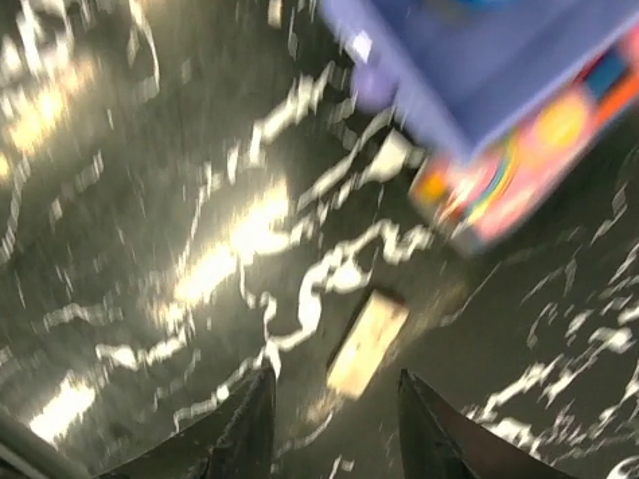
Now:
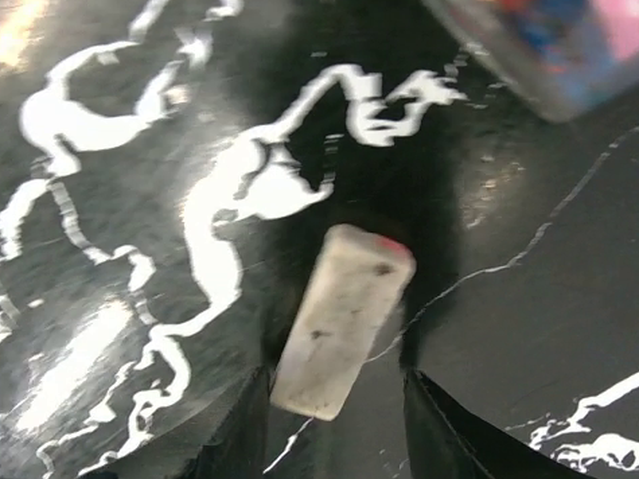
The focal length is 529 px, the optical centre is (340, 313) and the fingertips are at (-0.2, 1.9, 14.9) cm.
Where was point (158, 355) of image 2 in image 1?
[267, 358]
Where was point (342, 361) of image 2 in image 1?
[368, 362]
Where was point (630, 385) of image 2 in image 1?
[514, 389]
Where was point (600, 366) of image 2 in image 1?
[496, 377]
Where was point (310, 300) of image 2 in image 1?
[356, 329]
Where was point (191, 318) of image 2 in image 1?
[290, 335]
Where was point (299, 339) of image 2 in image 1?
[348, 349]
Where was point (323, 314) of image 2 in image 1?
[362, 336]
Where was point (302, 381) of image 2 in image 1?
[347, 372]
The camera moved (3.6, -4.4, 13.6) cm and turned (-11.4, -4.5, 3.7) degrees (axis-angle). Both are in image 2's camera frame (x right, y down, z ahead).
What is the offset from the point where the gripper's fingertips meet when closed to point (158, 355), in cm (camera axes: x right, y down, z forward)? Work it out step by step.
Same point in image 1: (267, 358)
Lens distortion: small
With the camera's turn undone = (267, 358) rotated by (11.4, 4.5, -3.7) degrees = (309, 256)
Disparity in x = 309 - 158 = 151 px
Pixels from centre = 309 - 340 = -31 px
Depth = (focal length * move right - pixels from centre * move ahead) / disparity = (529 * 3.6 - (-31) * 13.6) / 151 = (1904.4 - (-421.6)) / 151 = 2326 / 151 = 15.4 cm
Right of the camera = (x - centre x) * depth / focal length = (158 - 340) * 15.4 / 529 = -5.3 cm
Down from the camera = (y - centre y) * depth / focal length = (355 - 313) * 15.4 / 529 = 1.2 cm
From the fingertips = (right, down, depth) - fingertips = (-5.3, 1.2, 15.4) - (-0.2, 1.9, 14.9) = (-5.1, -0.7, 0.5) cm
Between the fingers? no
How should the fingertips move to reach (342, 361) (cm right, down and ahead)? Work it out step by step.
Same point in image 1: (368, 362)
Lens distortion: small
With the camera's turn undone = (368, 362) rotated by (11.4, 4.5, -3.7) degrees = (410, 253)
Disparity in y = 253 - 361 = -108 px
Pixels from centre = 253 - 313 = -60 px
Depth = (focal length * move down - pixels from centre * move ahead) / disparity = (529 * (-4.4) - (-60) * 13.6) / (-108) = (-2327.6 - (-816)) / (-108) = -1511.6 / (-108) = 14.0 cm
Right of the camera = (x - centre x) * depth / focal length = (342 - 340) * 14.0 / 529 = 0.1 cm
Down from the camera = (y - centre y) * depth / focal length = (361 - 313) * 14.0 / 529 = 1.3 cm
From the fingertips = (right, down, depth) - fingertips = (0.1, 1.3, 14.0) - (-0.2, 1.9, 14.9) = (0.3, -0.6, -0.9) cm
Between the fingers? maybe
